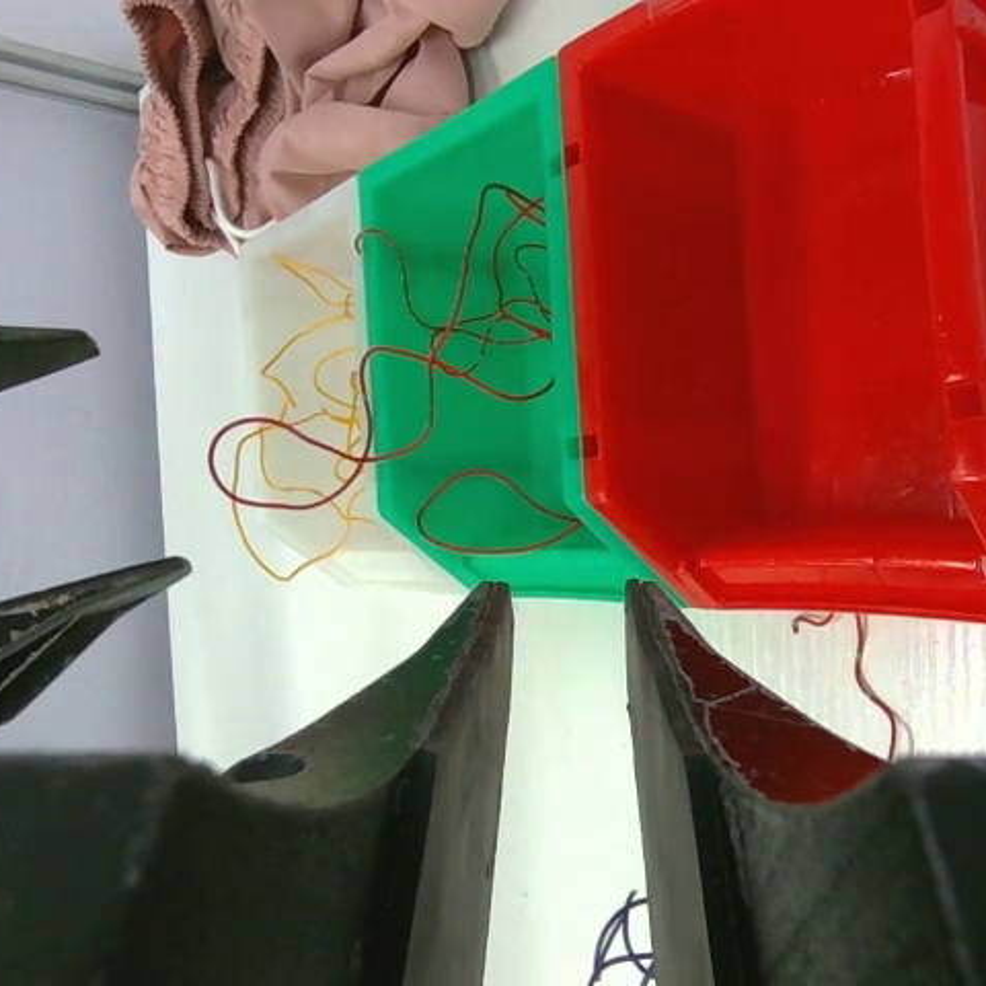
To tow the pink cloth @ (302,83) toward the nearer side edge of the picture, do you pull it left?
Answer: yes
Would the part of the pink cloth @ (302,83) be in the half of this photo touching the neighbouring image if the neighbour went on the left?
Answer: yes
